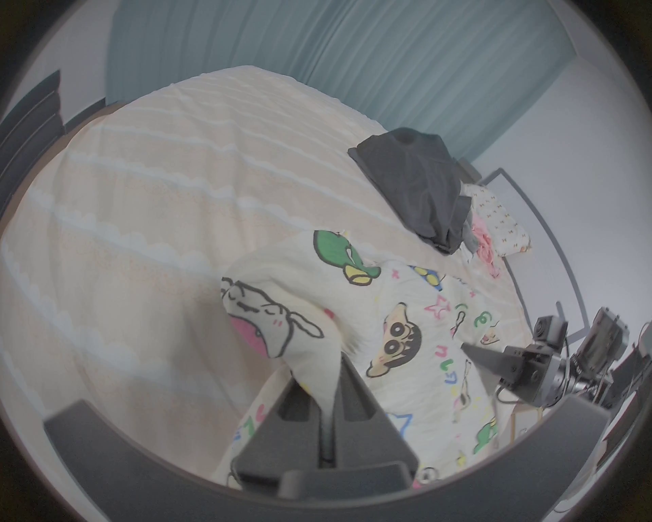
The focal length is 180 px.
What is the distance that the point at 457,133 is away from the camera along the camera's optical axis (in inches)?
44.43

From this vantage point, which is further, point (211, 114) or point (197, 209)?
point (211, 114)

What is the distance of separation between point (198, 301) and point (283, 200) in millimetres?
129

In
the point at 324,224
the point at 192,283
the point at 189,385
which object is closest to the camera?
the point at 189,385

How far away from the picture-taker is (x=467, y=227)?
35.6 cm

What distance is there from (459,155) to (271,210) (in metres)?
2.110

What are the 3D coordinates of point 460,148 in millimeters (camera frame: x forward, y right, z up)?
(1263, 1315, 1101)

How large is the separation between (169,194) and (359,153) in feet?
1.077

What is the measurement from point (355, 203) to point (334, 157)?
0.123 meters

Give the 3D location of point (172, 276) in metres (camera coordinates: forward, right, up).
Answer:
(0.097, -0.104, -0.011)

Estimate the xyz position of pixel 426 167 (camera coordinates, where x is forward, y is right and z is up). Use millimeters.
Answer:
(273, 187, 173)

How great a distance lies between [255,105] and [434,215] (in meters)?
0.427

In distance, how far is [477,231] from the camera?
0.549 m

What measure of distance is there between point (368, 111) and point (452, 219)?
1.270m

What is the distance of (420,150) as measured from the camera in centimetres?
28.0

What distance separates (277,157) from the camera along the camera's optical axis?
217mm

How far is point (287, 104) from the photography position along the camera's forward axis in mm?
364

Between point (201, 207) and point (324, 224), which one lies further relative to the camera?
point (324, 224)

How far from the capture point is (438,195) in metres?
0.268

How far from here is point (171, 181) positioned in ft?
0.412

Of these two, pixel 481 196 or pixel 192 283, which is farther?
pixel 481 196

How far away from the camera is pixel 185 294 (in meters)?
0.097

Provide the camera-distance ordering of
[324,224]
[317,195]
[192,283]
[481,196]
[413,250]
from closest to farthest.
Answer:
[192,283] → [324,224] → [317,195] → [413,250] → [481,196]
